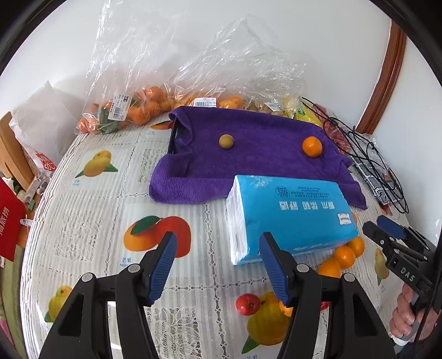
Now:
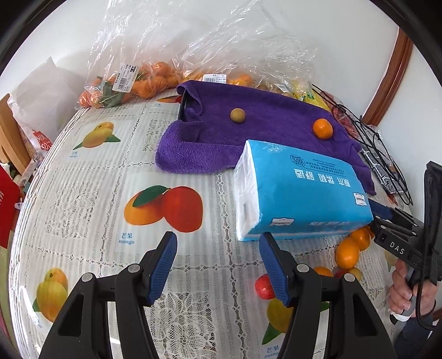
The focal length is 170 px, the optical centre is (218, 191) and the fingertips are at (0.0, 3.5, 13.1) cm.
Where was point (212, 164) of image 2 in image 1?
[198, 196]
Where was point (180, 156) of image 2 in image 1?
[170, 190]
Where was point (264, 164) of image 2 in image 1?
[251, 200]
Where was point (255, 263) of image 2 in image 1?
[236, 284]
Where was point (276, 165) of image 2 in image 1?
[262, 200]
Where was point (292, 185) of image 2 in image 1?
[276, 218]
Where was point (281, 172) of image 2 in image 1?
[267, 206]
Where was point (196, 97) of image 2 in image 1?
[186, 125]
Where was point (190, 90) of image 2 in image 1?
[180, 118]
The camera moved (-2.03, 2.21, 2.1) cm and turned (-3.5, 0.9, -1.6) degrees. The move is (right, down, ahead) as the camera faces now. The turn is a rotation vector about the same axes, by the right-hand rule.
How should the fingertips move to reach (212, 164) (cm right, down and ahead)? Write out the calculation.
In image 1: (198, 196)
Lens distortion: small
With the camera's turn undone = (198, 196) rotated by (3.5, -0.9, 1.6) degrees = (195, 185)
Disparity in y = 185 − 164 = 21 px
Pixels from centre = 185 − 191 = -6 px
Depth = (focal length × move down − pixels from centre × move ahead) ÷ disparity = (170 × 2.21 − (-6) × 2.1) ÷ 21 = (375.7 − (-12.6)) ÷ 21 = 388.3 ÷ 21 = 18.5 cm
Right of the camera ≈ -0.7 cm
Down from the camera ≈ -3.1 cm
From the fingertips = (right, down, depth) − fingertips = (-0.7, -3.1, 18.5) − (0.0, 3.5, 13.1) = (-0.7, -6.6, 5.4) cm
Between the fingers? no
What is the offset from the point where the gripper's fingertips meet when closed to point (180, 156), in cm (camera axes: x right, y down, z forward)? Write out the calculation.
In image 1: (170, 190)
Lens distortion: small
With the camera's turn undone = (170, 190) rotated by (3.5, -0.9, 1.6) degrees = (167, 178)
Disparity in y = 178 − 156 = 22 px
Pixels from centre = 178 − 191 = -13 px
Depth = (focal length × move down − pixels from centre × move ahead) ÷ disparity = (170 × 2.21 − (-13) × 2.1) ÷ 22 = (375.7 − (-27.3)) ÷ 22 = 403 ÷ 22 = 18.3 cm
Right of the camera ≈ -4.3 cm
Down from the camera ≈ -3.9 cm
From the fingertips = (right, down, depth) − fingertips = (-4.3, -3.9, 18.3) − (0.0, 3.5, 13.1) = (-4.3, -7.4, 5.2) cm
Between the fingers? no
